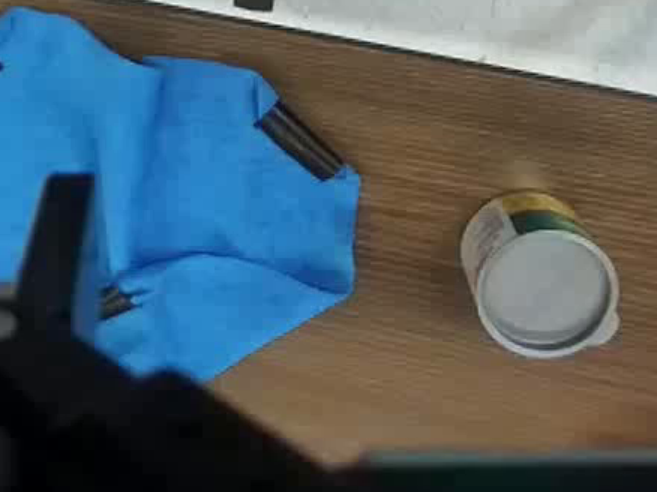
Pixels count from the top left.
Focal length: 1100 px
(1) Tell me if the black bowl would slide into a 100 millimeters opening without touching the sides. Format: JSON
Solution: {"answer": null}
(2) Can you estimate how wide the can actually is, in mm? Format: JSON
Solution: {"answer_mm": 63}
